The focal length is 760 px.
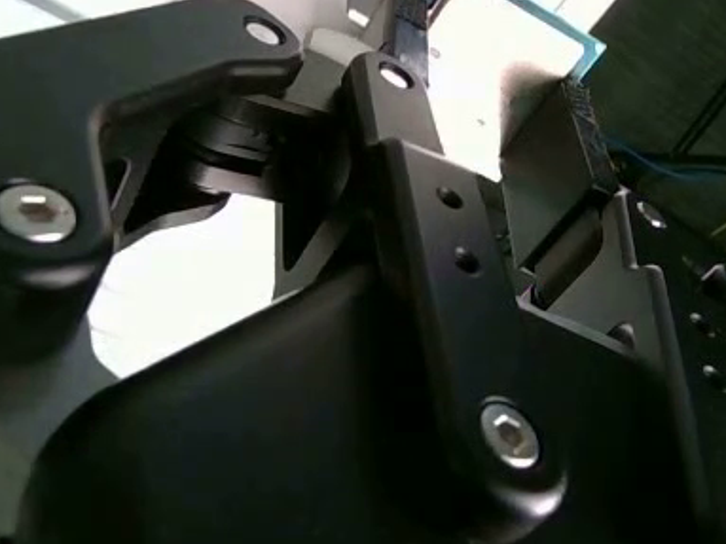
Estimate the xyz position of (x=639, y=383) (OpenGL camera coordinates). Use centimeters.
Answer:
(3.4, -1.4, -9.2)

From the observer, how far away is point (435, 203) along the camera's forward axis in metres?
0.088

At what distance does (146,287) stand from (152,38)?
392 millimetres

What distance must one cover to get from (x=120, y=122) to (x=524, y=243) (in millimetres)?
82

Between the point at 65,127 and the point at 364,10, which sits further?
the point at 364,10

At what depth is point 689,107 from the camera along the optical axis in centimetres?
128.8

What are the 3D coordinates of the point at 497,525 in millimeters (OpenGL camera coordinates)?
(12, -22, -65)

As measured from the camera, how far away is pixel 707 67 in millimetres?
1235

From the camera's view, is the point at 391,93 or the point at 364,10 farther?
the point at 364,10

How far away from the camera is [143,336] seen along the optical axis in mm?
504

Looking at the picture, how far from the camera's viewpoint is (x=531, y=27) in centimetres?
14.5

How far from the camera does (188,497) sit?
2.35 inches

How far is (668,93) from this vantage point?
4.175ft

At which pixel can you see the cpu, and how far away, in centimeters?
[482, 50], 14.8 centimeters

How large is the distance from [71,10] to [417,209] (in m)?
0.326

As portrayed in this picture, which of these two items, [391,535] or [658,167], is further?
[658,167]

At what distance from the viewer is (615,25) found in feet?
3.923
